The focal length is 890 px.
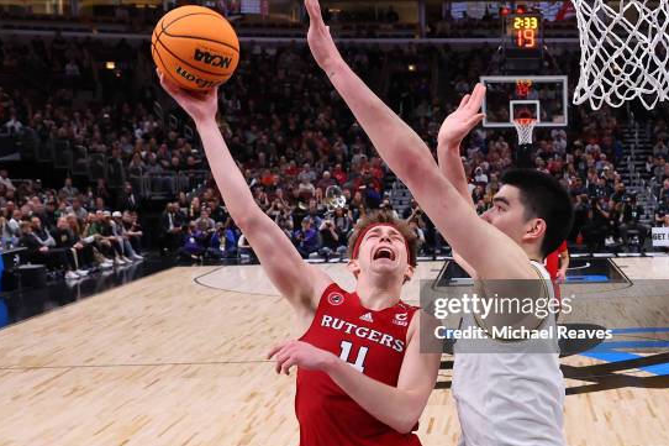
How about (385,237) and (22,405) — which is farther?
(22,405)

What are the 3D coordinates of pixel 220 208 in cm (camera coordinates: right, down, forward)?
(-243, -31, 1896)

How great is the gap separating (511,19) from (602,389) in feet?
42.8

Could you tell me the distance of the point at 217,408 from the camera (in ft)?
22.1

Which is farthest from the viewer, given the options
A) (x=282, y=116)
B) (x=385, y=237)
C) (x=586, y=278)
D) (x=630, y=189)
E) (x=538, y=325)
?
(x=282, y=116)

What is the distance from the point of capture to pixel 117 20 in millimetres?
27797

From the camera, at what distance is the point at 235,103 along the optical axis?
26429 mm

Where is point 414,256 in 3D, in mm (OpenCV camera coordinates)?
(259, 109, 2889)

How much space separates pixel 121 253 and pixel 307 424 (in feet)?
51.1

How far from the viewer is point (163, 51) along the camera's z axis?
3.06m

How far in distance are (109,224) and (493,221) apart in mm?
15739

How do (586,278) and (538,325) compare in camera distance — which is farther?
(586,278)

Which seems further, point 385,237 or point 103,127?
point 103,127

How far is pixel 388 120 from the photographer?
2.08m

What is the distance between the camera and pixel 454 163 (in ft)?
8.80

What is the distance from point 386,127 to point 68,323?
9.75 metres

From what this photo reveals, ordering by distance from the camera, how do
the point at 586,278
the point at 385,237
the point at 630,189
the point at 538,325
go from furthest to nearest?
the point at 630,189 → the point at 586,278 → the point at 385,237 → the point at 538,325

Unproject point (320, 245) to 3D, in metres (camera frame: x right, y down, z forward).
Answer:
(-0.28, 0.44, 17.68)

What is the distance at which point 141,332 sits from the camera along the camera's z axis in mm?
10314

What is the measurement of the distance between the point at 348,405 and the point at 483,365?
454 mm

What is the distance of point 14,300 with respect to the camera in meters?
12.9

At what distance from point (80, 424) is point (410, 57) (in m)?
23.9

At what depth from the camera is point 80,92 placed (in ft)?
86.9
